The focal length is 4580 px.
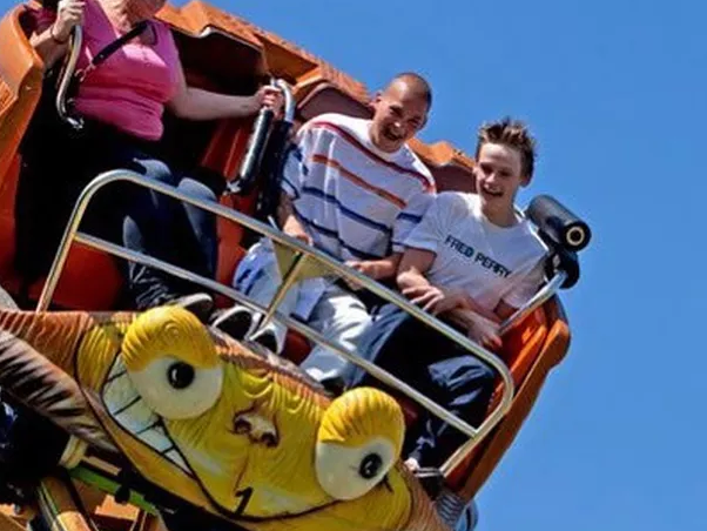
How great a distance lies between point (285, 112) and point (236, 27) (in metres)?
0.86

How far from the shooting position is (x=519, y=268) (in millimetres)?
14289

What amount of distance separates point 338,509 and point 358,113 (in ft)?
8.92

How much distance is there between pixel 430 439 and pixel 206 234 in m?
0.93

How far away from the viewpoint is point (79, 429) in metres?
12.9

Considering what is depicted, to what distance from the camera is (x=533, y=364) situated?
556 inches

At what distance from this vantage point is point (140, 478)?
13.2 metres

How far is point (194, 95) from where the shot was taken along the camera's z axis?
14818 millimetres

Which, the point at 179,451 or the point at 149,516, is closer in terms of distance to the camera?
the point at 179,451

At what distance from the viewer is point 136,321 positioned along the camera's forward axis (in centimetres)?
1277

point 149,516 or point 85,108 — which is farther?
point 149,516

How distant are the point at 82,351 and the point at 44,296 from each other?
0.85 ft

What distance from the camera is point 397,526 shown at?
13247 millimetres

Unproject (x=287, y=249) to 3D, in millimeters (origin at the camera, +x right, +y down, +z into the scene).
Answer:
(-187, -45, 12945)

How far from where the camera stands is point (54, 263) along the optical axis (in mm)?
12942

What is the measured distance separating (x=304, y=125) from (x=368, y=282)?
2.15m

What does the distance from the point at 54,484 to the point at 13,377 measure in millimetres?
993

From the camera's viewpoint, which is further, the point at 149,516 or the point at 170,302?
the point at 149,516

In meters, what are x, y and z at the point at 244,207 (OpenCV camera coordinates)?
(-0.35, -0.19, 14.92)

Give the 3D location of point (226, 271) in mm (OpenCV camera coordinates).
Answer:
(-407, 21, 14656)

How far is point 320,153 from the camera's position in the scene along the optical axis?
14.4m
